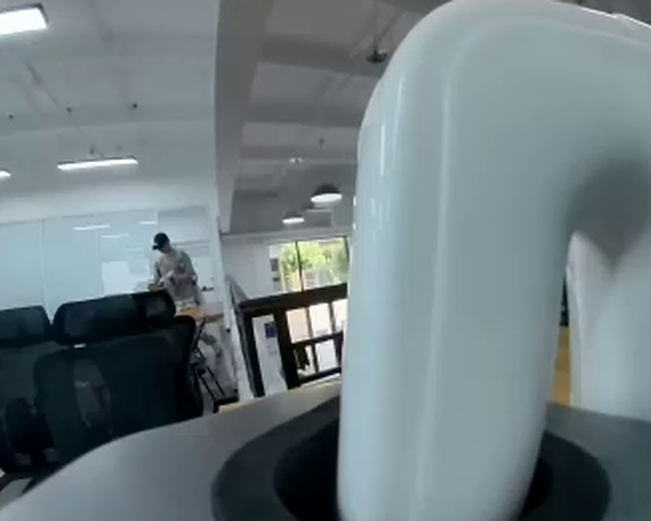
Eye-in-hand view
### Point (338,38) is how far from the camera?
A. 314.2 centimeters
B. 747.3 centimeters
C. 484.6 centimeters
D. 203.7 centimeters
A

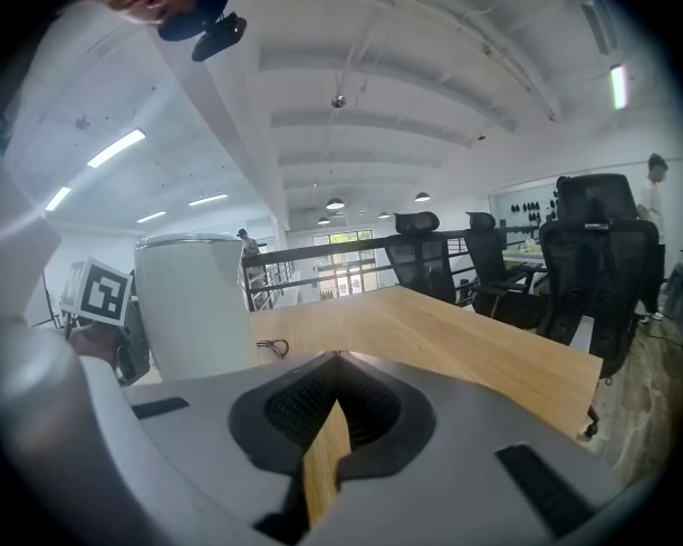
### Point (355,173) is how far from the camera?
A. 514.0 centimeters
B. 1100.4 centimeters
A

